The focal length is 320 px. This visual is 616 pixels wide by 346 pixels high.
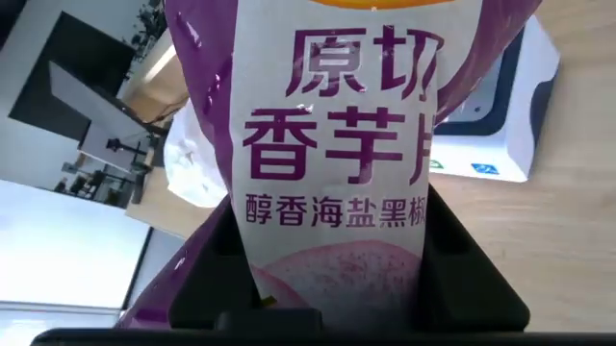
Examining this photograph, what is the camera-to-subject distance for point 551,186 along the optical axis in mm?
228

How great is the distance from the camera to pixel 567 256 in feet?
0.684

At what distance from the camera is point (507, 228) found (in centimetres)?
23.9

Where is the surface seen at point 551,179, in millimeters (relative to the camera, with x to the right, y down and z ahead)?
(179, 4, 229)

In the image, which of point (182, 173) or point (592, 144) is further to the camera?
point (182, 173)

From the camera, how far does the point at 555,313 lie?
0.669 feet

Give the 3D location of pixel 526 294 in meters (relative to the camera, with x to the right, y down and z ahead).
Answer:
(0.153, 0.085, 0.218)

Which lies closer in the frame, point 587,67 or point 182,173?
point 587,67

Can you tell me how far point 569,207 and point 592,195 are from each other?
0.048ft

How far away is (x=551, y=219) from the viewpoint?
0.725 ft

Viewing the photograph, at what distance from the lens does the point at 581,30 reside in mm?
250

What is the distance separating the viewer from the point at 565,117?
23.7 centimetres

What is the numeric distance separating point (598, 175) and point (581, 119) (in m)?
0.045

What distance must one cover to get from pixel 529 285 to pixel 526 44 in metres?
0.168

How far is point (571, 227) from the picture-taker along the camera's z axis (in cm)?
21.2

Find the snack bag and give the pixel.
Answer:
(336, 153)

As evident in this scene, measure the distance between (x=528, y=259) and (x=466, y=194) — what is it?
0.067 m
